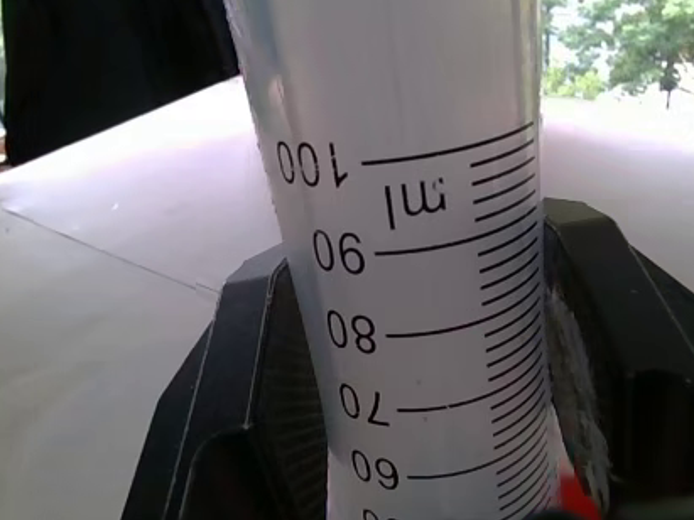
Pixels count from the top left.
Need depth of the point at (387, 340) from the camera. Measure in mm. Approx. 77 millimetres.
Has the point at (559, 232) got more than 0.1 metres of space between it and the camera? No.
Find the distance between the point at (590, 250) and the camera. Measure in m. Approx. 0.075 metres.
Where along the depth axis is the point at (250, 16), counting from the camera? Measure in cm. Approx. 7.0 centimetres.
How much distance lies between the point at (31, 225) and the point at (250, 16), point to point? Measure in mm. Approx. 450 millimetres.
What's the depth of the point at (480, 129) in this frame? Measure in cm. Approx. 6.9 centimetres.
